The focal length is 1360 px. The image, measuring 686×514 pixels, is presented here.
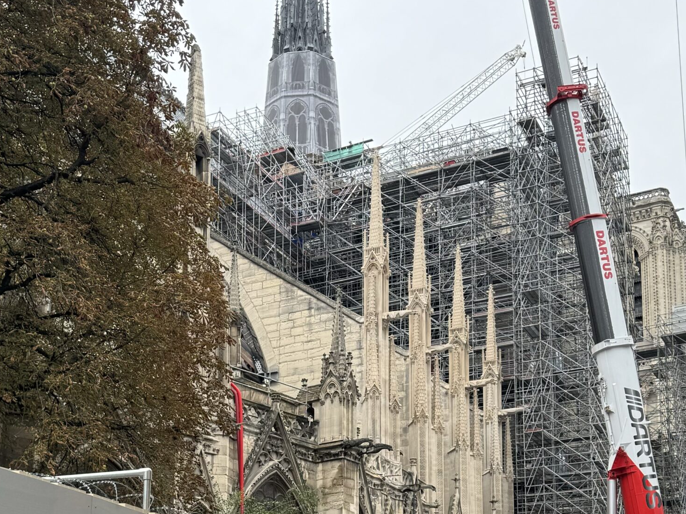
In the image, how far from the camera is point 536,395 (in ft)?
165

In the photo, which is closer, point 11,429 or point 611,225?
point 11,429

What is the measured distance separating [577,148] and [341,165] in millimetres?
48359

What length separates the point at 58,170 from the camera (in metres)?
15.3

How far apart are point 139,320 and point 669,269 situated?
5638cm

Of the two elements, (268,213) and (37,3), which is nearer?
(37,3)

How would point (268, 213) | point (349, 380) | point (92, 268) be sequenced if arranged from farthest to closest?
1. point (268, 213)
2. point (349, 380)
3. point (92, 268)

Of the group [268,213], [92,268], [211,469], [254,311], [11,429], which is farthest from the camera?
[268,213]

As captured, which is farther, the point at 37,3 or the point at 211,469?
the point at 211,469

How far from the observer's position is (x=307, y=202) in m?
55.9

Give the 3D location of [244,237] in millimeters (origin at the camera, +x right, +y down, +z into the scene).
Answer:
(-3503, -681, 48515)

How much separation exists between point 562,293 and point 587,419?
216 inches

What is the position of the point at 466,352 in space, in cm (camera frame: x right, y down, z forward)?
(429, 329, 4771)

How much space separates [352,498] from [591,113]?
79.2 ft

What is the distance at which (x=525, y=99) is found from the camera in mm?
54679

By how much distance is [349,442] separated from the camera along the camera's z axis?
3349cm

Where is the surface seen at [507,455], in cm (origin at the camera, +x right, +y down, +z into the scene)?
(624, 749, 5235)

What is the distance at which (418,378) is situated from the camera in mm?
41607

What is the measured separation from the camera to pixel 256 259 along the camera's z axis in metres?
43.5

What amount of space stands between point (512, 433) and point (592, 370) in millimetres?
7868

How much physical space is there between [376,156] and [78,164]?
2927cm

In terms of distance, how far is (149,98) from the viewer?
52.8ft

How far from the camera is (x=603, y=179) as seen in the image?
5180 cm
